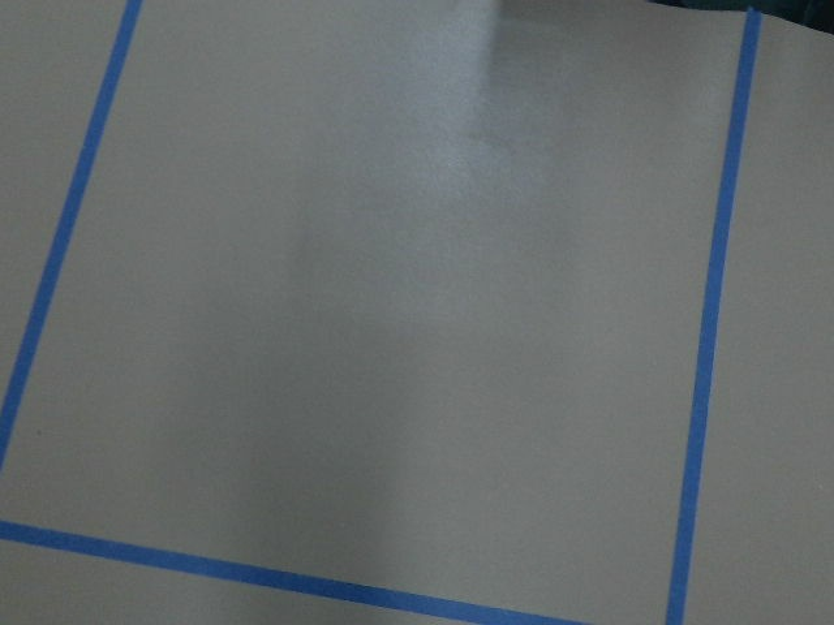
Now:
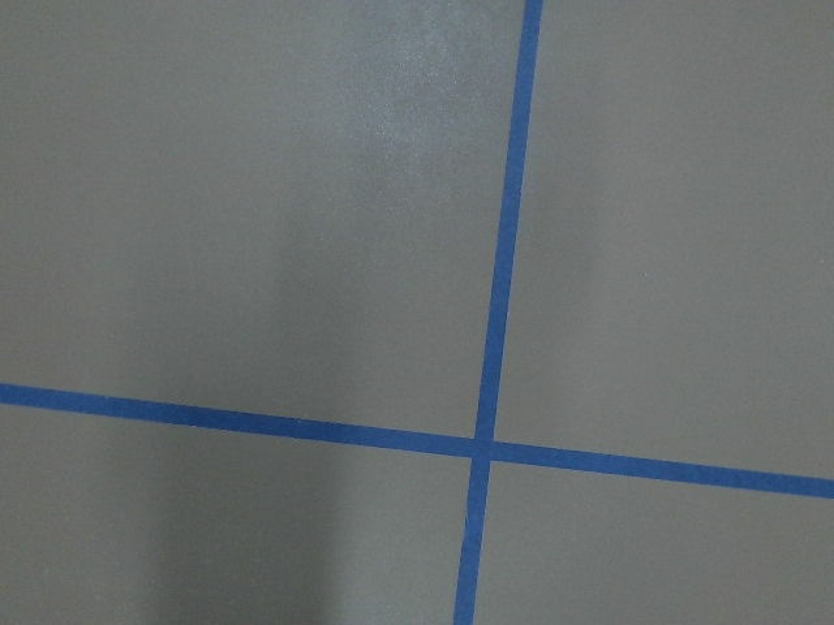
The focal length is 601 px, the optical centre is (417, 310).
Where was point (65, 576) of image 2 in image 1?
out of view
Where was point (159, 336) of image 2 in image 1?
[382, 526]
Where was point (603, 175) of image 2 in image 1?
[782, 390]
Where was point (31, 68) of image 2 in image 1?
[278, 276]
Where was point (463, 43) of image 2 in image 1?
[654, 265]
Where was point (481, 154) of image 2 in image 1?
[671, 367]
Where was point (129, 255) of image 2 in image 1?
[358, 450]
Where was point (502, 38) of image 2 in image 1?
[689, 261]
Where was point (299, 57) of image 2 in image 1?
[509, 274]
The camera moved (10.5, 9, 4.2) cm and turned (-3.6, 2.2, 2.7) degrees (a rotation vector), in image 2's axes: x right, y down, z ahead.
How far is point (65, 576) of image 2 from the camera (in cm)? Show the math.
In image 1: out of view, so can't triangulate
Depth ≈ 29.8 cm
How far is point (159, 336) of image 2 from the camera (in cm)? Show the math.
In image 1: (382, 526)
Lens distortion: small
Corrected for the turn = (382, 526) rotated by (3.6, -2.2, -2.7) degrees = (369, 487)
Disparity in x = 369 - 159 = 210 px
Pixels from centre = 369 - 417 = -48 px
Depth = (focal length * move right - pixels from centre * move ahead) / disparity = (601 * 10.5 - (-48) * 4.2) / 210 = (6310.5 - (-201.6)) / 210 = 6512.1 / 210 = 31.0 cm
